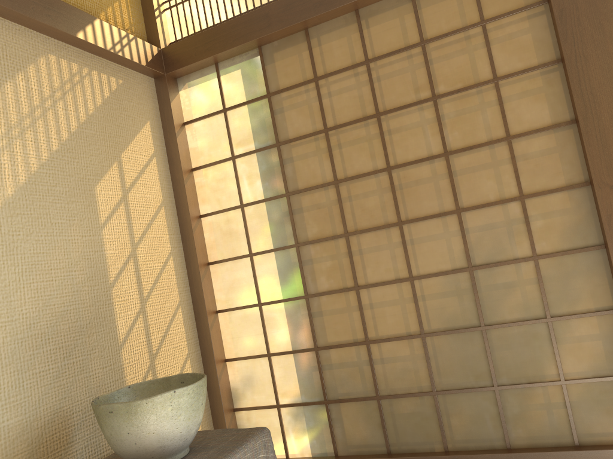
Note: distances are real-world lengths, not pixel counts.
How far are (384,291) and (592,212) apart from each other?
35.2 inches

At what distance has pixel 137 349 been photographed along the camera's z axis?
2257mm

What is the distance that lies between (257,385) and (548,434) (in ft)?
4.30

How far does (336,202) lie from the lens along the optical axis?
2470 millimetres

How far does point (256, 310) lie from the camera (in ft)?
8.63

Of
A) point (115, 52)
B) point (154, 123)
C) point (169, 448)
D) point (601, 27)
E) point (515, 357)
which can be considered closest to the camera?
point (169, 448)

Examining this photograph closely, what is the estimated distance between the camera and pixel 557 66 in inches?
83.0

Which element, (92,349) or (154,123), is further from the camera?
(154,123)

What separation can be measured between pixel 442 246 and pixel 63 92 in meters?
1.70

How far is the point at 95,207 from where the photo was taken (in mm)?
2200

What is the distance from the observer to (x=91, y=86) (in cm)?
233

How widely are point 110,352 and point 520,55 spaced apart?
2.04 meters

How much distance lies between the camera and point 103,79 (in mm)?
2406

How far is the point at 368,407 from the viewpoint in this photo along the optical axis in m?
2.41

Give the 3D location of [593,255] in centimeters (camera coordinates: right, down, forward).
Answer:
(111, 10, 206)

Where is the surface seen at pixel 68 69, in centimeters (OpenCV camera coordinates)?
(-99, -67, 222)

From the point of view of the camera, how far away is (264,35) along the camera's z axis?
2.51 meters

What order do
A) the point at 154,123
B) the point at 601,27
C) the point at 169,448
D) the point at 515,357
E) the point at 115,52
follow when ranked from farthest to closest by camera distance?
the point at 154,123
the point at 115,52
the point at 515,357
the point at 601,27
the point at 169,448

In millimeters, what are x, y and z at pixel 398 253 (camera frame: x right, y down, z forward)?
(408, 108, 2356)

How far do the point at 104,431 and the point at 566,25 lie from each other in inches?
84.4

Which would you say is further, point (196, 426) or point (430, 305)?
point (430, 305)

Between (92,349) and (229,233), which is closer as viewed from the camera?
(92,349)

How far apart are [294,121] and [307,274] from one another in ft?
2.41
